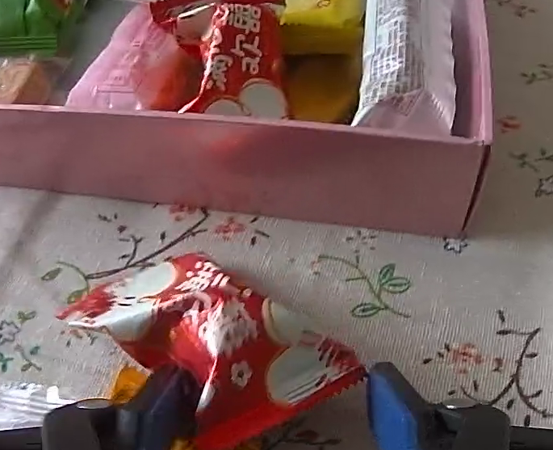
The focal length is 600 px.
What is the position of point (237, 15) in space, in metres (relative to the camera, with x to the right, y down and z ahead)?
(-0.013, -0.073, 0.201)

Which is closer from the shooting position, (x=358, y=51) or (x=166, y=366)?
(x=166, y=366)

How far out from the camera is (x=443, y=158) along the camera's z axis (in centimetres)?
16.8

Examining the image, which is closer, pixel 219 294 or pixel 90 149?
pixel 219 294

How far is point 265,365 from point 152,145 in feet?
0.298

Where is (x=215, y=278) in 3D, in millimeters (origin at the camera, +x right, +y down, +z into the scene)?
(-14, 12, 136)

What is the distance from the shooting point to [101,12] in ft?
0.952

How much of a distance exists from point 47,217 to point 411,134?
135mm

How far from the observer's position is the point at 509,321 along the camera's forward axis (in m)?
0.175

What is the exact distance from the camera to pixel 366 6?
0.239 meters

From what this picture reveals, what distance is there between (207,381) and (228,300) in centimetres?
1.8

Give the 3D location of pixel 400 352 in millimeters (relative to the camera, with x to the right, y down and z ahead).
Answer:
(37, 37, 172)

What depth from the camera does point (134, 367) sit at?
17.3cm

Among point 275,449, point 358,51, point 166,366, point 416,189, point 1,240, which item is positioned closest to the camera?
point 166,366

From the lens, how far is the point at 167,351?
13.5 cm

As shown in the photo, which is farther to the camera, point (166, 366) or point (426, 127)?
point (426, 127)

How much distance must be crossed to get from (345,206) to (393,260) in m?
0.023

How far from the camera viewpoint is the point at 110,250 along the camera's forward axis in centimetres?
20.4

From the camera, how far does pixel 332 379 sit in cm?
12.9

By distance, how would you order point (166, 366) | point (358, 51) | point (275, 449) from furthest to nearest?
1. point (358, 51)
2. point (275, 449)
3. point (166, 366)

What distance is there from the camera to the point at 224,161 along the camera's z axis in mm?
188

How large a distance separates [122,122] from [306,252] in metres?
0.072
